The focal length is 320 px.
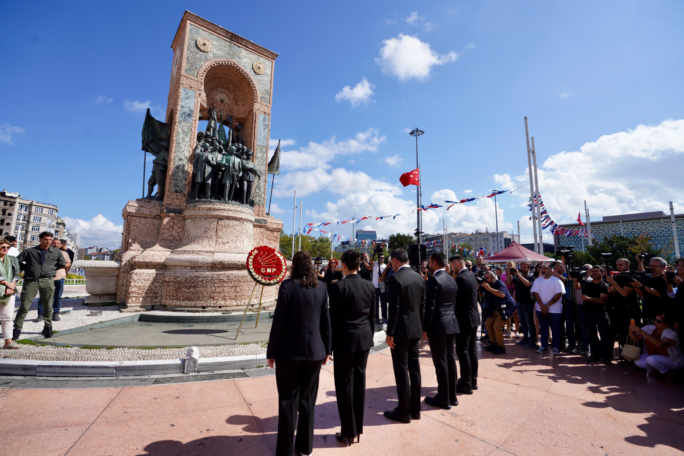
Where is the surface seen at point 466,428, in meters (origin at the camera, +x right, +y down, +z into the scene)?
(1.25, 2.02, 3.20)

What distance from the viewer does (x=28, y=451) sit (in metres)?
2.59

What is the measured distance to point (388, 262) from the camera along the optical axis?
27.0ft

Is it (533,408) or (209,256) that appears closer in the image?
(533,408)

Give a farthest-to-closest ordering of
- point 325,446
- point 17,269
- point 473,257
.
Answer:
point 473,257 → point 17,269 → point 325,446

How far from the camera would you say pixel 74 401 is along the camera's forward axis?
353 centimetres

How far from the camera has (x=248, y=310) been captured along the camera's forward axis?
29.1ft

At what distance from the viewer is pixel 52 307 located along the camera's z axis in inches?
255

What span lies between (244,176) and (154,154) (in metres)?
3.36

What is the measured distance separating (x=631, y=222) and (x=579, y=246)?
10.4 meters

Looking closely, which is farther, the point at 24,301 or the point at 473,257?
the point at 473,257

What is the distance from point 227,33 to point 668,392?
1464 centimetres

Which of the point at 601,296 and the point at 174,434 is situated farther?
the point at 601,296

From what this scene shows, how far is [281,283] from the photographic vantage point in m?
2.73

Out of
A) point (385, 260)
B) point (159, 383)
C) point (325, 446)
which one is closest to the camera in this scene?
point (325, 446)

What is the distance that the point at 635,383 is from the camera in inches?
178

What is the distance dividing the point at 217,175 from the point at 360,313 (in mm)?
8795

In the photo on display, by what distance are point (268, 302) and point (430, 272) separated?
635 cm

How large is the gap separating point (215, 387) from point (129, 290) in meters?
5.85

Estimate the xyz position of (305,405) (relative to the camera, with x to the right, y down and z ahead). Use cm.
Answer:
(-30, 148, 265)

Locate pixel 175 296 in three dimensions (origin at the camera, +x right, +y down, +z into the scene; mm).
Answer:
(-4404, 1805, 8422)

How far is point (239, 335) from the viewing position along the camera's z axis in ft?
21.2

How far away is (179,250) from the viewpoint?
8.98 m
